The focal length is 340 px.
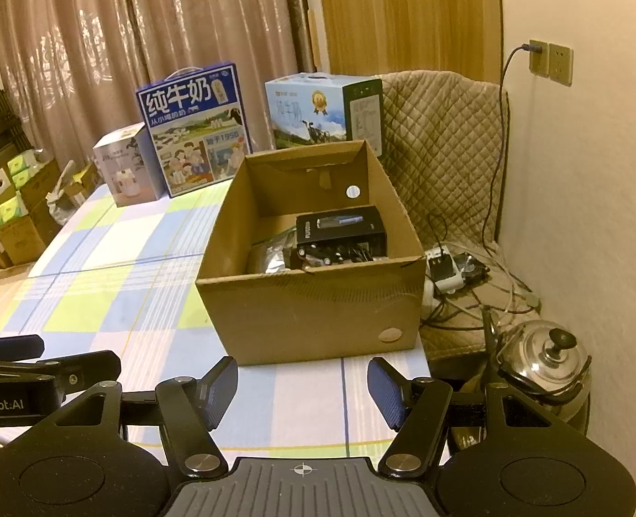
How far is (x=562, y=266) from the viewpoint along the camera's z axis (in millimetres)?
695

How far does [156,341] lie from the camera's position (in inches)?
16.71

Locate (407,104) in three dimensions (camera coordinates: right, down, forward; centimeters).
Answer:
(23.7, -40.9, 82.2)

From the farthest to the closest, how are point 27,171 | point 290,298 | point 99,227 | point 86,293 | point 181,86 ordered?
point 27,171 → point 99,227 → point 181,86 → point 86,293 → point 290,298

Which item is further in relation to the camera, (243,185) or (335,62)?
(335,62)

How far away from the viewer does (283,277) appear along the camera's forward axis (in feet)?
0.986

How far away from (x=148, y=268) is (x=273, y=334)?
34.6 centimetres

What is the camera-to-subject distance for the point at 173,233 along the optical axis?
651 mm

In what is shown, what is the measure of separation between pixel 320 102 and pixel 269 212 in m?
0.277

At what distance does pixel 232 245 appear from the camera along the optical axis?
1.453ft

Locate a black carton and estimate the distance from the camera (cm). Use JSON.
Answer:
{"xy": [339, 229], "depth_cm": 49.8}

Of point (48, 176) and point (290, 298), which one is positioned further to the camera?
point (48, 176)

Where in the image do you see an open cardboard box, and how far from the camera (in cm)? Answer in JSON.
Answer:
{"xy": [317, 313], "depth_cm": 32.7}

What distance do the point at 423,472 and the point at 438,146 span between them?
954 mm

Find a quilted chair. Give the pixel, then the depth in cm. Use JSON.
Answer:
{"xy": [444, 140], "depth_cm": 87.0}

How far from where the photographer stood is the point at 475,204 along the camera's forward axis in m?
0.965

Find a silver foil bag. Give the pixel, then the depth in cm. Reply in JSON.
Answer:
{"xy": [266, 259], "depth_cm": 44.8}

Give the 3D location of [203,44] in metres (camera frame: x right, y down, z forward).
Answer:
(-0.559, -1.095, 1.414)

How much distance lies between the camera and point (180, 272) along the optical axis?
1.784 feet

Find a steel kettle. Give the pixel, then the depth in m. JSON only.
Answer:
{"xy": [540, 355], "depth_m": 0.501}

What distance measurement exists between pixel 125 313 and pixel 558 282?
95.4 centimetres

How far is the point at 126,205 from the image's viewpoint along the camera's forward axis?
78.8 cm
